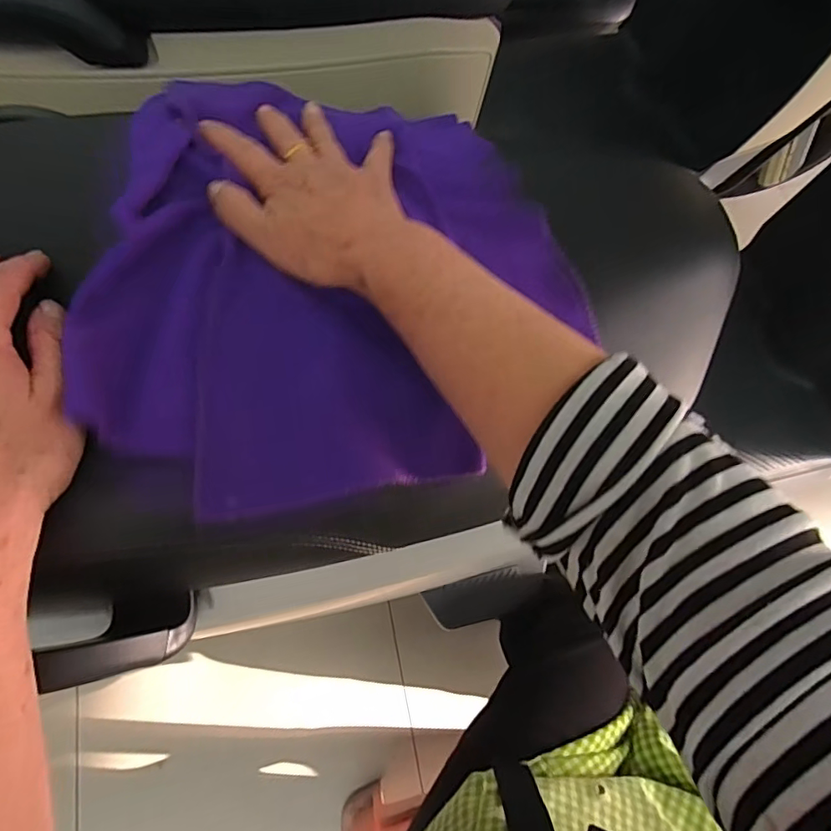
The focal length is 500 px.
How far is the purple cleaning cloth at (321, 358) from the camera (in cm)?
31.6
